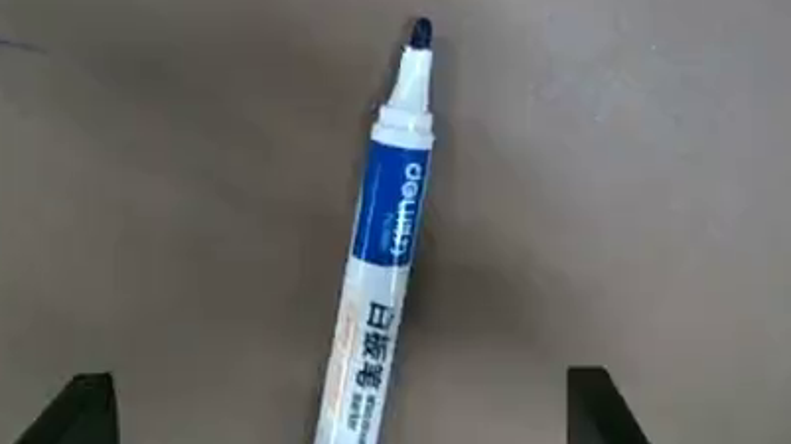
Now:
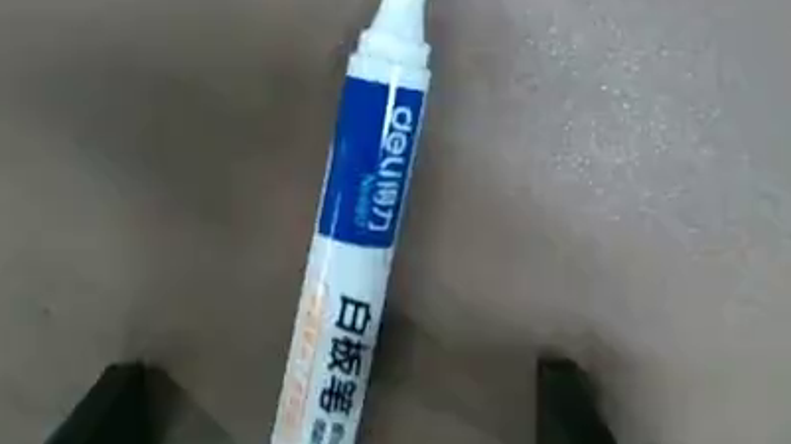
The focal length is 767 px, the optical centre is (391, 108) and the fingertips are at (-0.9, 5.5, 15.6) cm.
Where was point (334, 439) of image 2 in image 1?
[368, 406]
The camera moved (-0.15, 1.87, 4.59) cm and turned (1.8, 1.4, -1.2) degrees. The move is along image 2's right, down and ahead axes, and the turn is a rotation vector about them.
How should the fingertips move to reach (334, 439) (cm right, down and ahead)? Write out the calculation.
Same point in image 1: (368, 406)
Lens distortion: small
With the camera's turn undone = (368, 406) rotated by (-1.8, -1.4, 1.2) degrees = (342, 434)
Shift in x = 342 - 334 = 8 px, too small to triangulate
Depth by eye ≈ 13.6 cm
Right of the camera = (x - centre x) * depth / focal length = (334 - 391) * 13.6 / 767 = -1.0 cm
Down from the camera = (y - centre y) * depth / focal length = (439 - 108) * 13.6 / 767 = 5.9 cm
From the fingertips = (right, down, depth) - fingertips = (-1.0, 5.9, 13.6) - (-0.9, 5.5, 15.6) = (-0.1, 0.4, -2.0) cm
Would the fingertips close on that exact spot? yes
